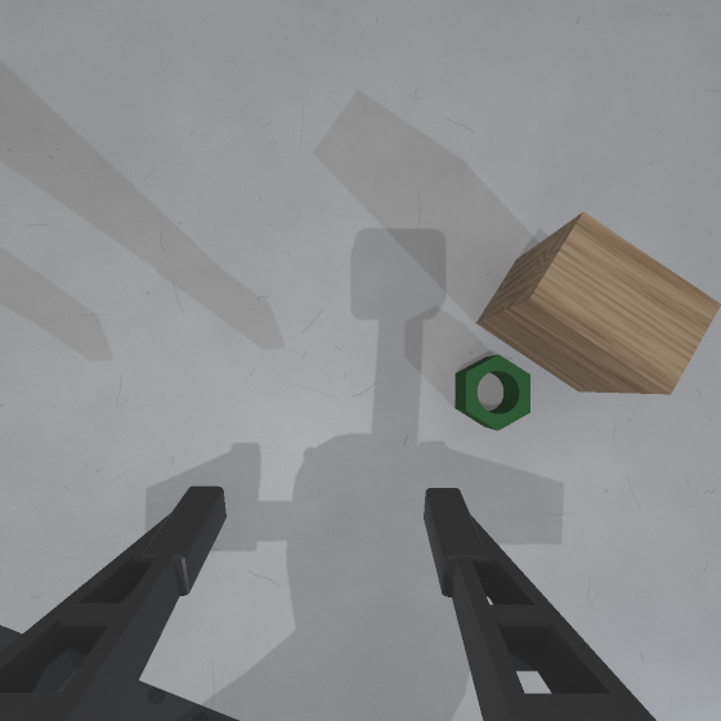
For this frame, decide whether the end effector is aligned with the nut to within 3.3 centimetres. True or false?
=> False.
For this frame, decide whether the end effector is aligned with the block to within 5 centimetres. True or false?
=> False.
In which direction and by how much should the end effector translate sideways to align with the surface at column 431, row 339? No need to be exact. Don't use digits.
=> Four centimetres to the right.
